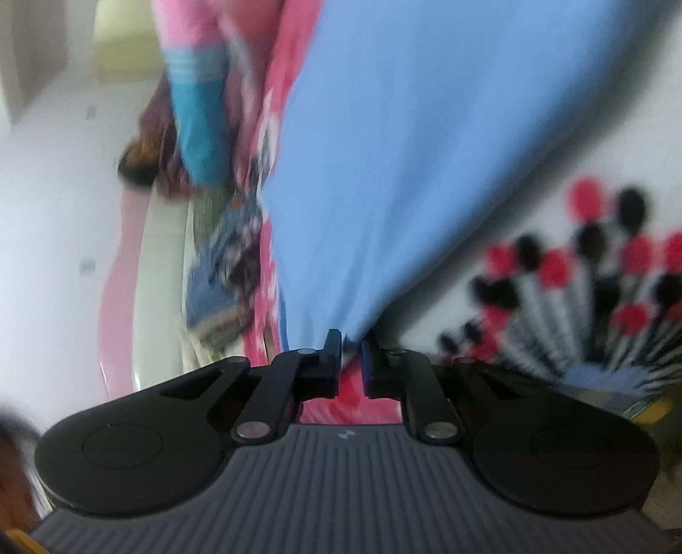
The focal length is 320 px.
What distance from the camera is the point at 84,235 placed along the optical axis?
1.040 meters

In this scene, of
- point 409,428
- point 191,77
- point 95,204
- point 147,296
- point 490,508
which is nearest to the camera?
point 490,508

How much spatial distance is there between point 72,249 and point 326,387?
1.476 m

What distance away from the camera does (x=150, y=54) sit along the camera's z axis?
5.269 feet

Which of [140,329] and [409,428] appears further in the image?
[140,329]

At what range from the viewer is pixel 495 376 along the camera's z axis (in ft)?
0.245

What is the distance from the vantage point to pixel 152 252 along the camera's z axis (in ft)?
3.431

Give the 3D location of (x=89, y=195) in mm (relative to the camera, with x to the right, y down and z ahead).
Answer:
(-1215, -322, 1127)

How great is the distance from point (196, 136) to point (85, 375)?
3.046ft

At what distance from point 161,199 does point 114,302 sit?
47.0 cm

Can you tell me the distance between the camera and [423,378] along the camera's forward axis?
7.8cm

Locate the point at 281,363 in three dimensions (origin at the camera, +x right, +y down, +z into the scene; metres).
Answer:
(-0.019, 0.029, 0.089)

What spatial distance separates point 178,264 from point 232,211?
0.552 m

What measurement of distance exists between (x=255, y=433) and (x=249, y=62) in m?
0.716

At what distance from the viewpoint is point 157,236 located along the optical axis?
42.55 inches

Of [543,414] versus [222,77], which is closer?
[543,414]

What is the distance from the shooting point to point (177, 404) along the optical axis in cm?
5.9

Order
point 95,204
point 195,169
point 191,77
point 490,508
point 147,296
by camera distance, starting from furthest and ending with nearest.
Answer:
point 95,204, point 147,296, point 195,169, point 191,77, point 490,508

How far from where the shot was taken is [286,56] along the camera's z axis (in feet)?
1.603

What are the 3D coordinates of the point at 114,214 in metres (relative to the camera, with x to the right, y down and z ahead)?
(-1.023, -0.214, 1.134)

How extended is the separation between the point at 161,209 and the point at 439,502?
1365 millimetres

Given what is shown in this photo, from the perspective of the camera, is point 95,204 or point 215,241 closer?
point 215,241

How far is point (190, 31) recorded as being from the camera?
0.494 m
